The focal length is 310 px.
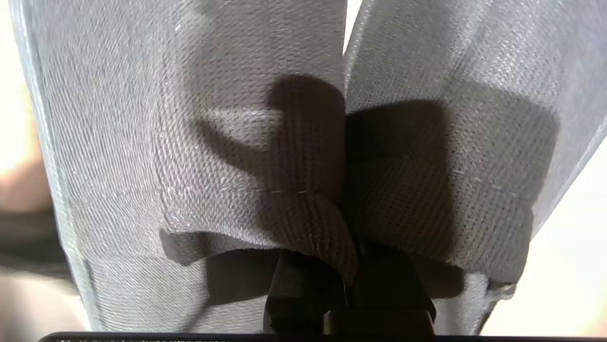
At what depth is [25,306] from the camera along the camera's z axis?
583 millimetres

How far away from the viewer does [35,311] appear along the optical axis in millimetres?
584

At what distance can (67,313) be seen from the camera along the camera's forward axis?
0.574 meters

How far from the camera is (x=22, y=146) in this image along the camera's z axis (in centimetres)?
46.9
